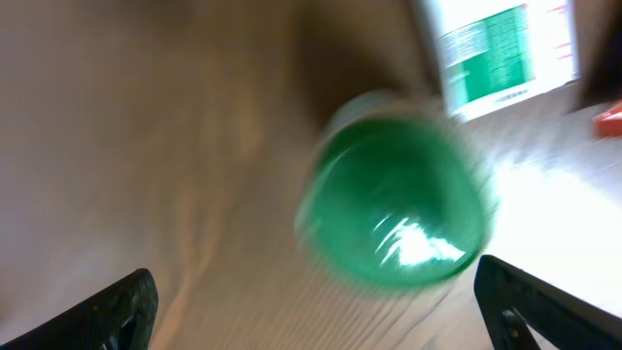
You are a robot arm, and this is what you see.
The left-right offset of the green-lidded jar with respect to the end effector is 3.1 centimeters right.
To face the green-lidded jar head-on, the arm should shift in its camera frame up.
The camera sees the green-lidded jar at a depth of 11.2 centimeters.
